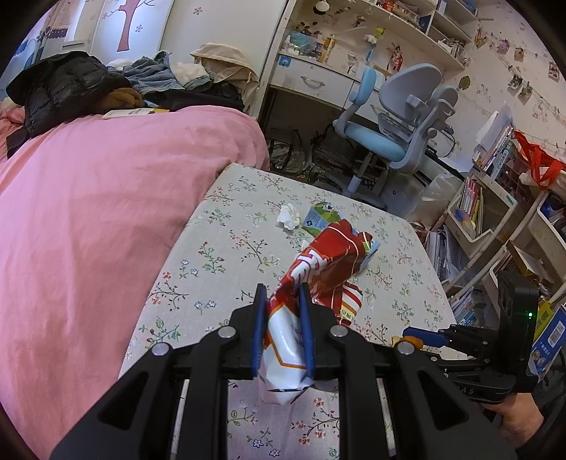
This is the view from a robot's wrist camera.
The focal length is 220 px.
Operator: Depth to the point at x=273, y=185, please. Round it. Reply in plain English.
Robot: Approximately 44 centimeters.
Operator: Estimate the camera's range to the point at x=307, y=91. Round it. Reply in plain English.
Robot: It's roughly 95 centimeters from the lens.
Operator: Quick one: depth of the point at x=450, y=282? Round it. Reply in plain English.
Robot: Somewhere near 76 centimeters.
